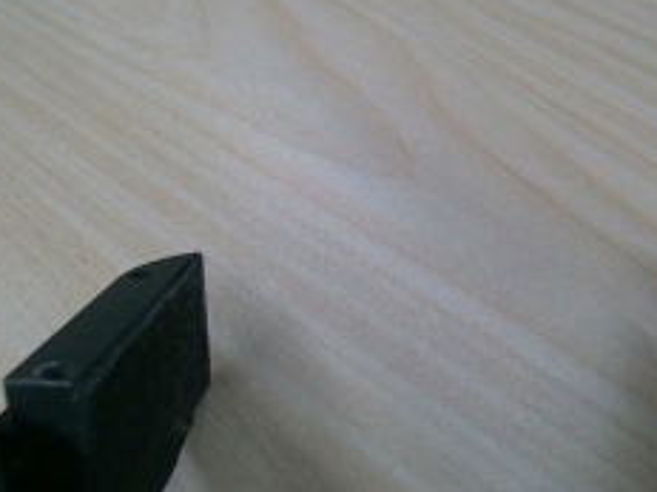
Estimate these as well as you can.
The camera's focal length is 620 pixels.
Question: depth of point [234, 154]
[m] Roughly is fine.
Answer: Point [234, 154] sits about 0.13 meters away.

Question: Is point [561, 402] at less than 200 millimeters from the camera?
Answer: Yep

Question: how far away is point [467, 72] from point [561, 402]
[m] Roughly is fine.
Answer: roughly 0.07 meters

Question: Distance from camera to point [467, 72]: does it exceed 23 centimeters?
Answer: Nope

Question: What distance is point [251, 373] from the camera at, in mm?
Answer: Its depth is about 106 millimeters.

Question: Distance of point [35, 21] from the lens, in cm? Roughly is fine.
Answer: Around 15 centimeters.

